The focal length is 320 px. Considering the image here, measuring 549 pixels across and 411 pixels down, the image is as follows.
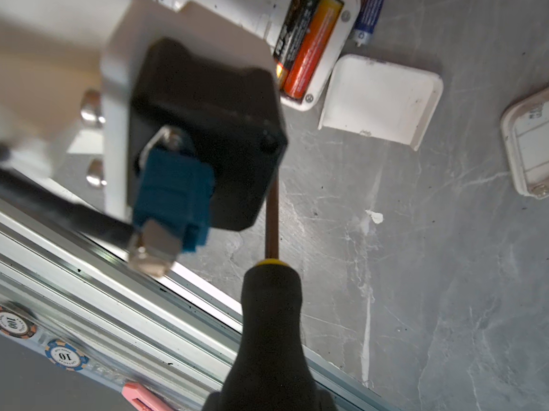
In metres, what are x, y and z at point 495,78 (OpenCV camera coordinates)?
(0.112, -0.060, 0.170)

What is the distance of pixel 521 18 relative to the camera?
158 millimetres

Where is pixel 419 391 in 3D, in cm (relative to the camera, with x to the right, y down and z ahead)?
(13.4, 16.3, 29.0)

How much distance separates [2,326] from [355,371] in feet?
1.055

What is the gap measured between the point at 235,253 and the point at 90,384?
0.232 meters

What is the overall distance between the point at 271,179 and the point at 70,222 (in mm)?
44

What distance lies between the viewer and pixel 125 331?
28.3cm

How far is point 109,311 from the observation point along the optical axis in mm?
270

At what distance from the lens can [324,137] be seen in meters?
0.188

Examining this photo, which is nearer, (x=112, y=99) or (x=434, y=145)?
(x=112, y=99)

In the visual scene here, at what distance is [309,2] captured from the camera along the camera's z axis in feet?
0.484

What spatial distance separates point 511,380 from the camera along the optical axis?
0.276 m

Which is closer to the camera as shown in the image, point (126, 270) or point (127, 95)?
point (127, 95)

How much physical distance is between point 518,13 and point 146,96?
0.587 feet

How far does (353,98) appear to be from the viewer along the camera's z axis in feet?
0.580

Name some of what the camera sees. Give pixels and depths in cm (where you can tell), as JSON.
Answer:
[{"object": "screwdriver", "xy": [269, 344]}, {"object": "table", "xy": [511, 344], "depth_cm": 25.6}]

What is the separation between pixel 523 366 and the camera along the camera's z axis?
0.875 ft

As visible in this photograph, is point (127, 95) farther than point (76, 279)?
No
